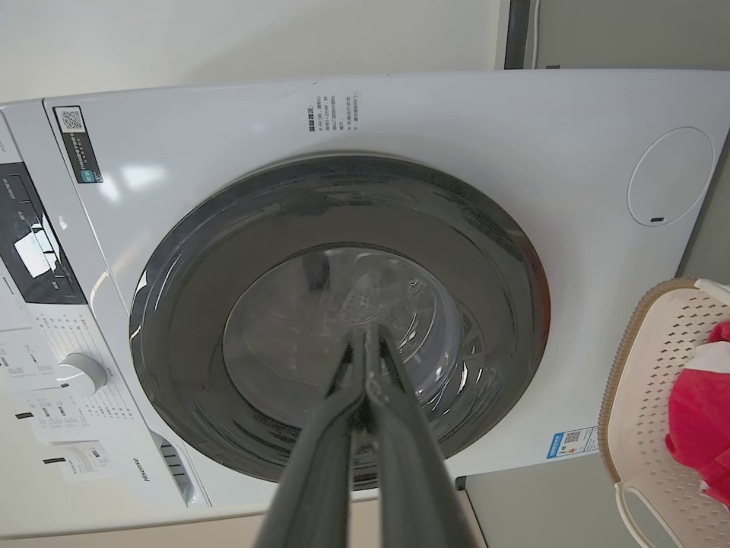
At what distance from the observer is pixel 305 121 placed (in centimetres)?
32.9

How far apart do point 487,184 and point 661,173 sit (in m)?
0.184

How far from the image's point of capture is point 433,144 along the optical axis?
0.342 m

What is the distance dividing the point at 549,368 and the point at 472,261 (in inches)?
9.36

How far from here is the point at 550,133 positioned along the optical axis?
34.5 centimetres

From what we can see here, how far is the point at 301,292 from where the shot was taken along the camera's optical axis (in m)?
0.426

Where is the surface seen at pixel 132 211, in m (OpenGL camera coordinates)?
(-0.229, 0.061, -0.358)

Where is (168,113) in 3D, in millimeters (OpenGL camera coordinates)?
(-174, 142, -322)

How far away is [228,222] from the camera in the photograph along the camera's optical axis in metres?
0.331

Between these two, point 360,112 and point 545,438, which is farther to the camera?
point 545,438

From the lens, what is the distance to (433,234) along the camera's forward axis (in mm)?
354

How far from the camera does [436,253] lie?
0.366 metres

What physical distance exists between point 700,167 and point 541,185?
17.3 cm

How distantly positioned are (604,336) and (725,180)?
21.8 cm

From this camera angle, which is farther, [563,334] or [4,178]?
[563,334]

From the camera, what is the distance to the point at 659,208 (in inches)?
15.43

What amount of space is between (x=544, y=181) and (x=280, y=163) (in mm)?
258

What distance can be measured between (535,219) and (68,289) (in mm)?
503

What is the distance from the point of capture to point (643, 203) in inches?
15.26

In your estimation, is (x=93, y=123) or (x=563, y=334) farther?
(x=563, y=334)

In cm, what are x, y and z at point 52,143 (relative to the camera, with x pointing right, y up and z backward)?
(-28.4, 11.8, -32.3)
